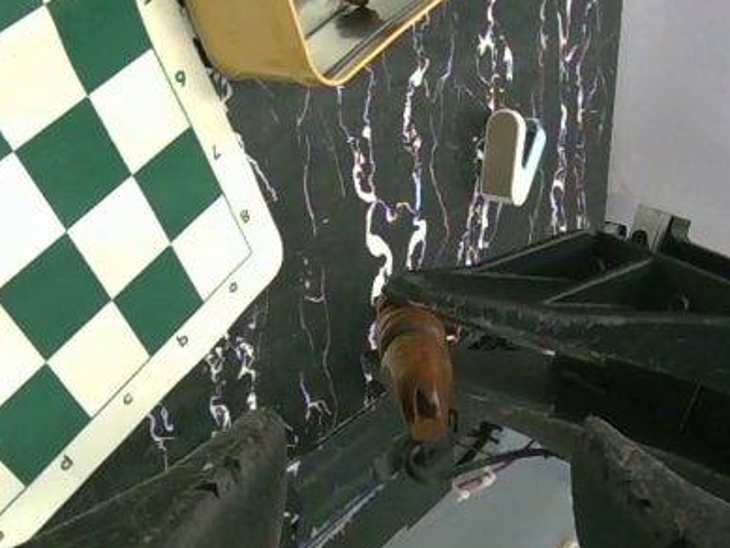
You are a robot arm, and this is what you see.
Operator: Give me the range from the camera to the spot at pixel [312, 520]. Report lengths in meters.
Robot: 0.506 m
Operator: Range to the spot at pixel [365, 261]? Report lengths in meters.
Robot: 0.495 m
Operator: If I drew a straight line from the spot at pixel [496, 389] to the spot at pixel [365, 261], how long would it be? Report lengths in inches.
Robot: 11.7 in
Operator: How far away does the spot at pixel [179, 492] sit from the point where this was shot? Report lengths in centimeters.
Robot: 10.0 cm
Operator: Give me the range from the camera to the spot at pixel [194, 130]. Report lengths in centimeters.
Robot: 36.8 cm
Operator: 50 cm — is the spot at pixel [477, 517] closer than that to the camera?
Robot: Nope
